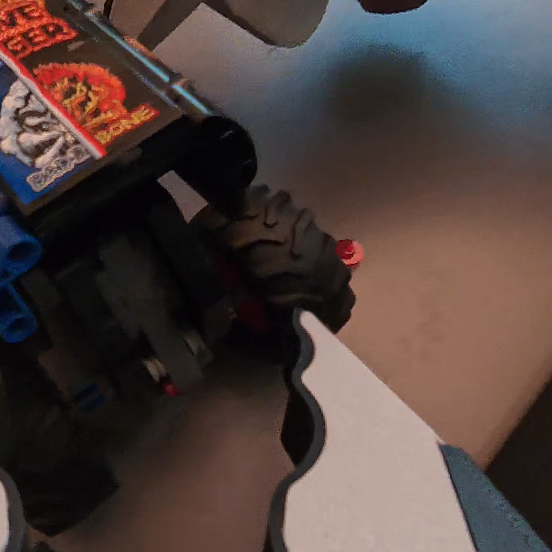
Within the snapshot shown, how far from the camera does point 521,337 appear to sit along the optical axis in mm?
204

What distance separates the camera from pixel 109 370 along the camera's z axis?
0.127 meters

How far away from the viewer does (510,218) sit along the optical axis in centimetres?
23.1

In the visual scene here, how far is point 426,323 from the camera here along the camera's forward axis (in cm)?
20.5

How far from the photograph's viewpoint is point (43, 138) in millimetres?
104

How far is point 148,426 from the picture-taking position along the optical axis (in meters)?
0.177

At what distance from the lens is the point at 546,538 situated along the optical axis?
5.92 inches

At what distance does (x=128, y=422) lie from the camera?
17.6 cm
